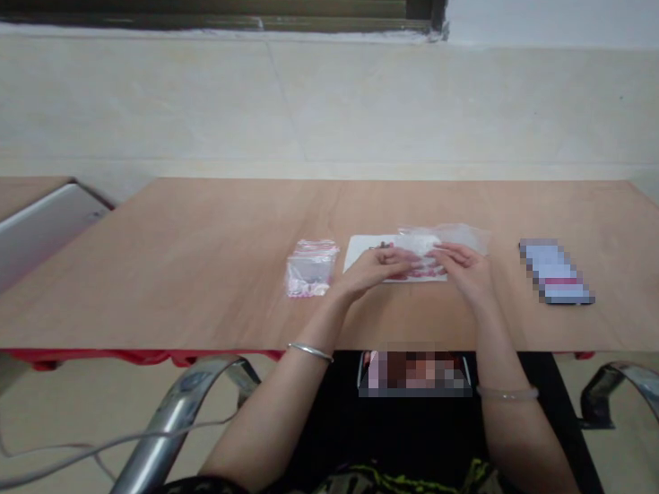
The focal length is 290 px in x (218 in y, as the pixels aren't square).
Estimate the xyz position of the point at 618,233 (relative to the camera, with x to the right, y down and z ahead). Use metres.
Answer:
(0.571, -0.028, 0.459)

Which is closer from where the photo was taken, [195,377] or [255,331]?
[195,377]

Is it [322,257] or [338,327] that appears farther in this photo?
[322,257]

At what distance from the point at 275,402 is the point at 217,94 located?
0.68m

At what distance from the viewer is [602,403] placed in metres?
0.38

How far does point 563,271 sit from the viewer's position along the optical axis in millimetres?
406

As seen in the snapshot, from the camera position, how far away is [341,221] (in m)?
0.62

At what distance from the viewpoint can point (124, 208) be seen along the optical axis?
79.0 cm

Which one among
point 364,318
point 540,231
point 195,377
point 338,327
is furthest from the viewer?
point 540,231

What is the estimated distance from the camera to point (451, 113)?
52.4 centimetres

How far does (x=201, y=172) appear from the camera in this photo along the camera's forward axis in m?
0.81

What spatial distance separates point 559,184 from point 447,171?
28.9cm

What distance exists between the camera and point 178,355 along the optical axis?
3.797 ft

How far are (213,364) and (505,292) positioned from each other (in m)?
0.41

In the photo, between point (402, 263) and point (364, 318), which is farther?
point (364, 318)

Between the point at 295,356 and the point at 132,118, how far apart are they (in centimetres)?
72.3

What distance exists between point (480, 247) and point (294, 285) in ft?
1.10

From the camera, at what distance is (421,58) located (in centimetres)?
45.0

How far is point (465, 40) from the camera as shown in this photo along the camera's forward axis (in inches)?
16.07

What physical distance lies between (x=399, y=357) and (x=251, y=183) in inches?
24.92

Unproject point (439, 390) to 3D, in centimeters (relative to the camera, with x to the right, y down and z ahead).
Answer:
(14.8, 25.3, 39.5)

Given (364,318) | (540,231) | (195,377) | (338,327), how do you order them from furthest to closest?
1. (540,231)
2. (364,318)
3. (195,377)
4. (338,327)

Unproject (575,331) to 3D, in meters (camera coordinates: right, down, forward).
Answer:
(0.341, 0.162, 0.355)
